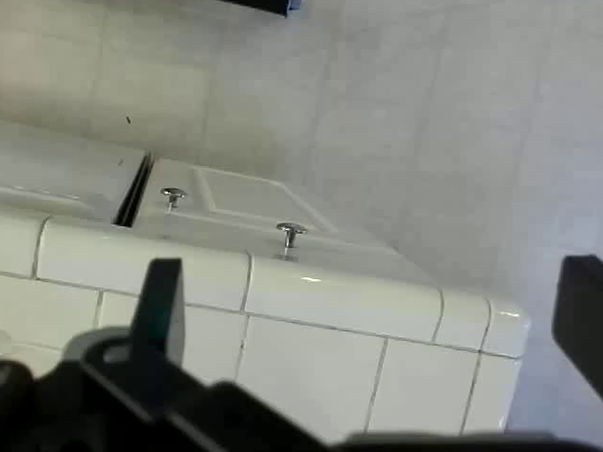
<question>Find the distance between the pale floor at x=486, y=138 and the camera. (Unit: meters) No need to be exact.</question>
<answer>1.57 meters.</answer>
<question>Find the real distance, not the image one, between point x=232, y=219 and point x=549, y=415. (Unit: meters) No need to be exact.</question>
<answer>1.29 meters.</answer>
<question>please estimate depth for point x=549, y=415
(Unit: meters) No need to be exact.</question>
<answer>1.74 meters.</answer>
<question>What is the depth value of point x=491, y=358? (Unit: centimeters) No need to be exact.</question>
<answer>58 centimeters.</answer>
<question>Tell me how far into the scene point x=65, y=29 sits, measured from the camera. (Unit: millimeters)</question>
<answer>1347 millimeters.</answer>
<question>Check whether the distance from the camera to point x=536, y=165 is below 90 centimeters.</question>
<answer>No.</answer>
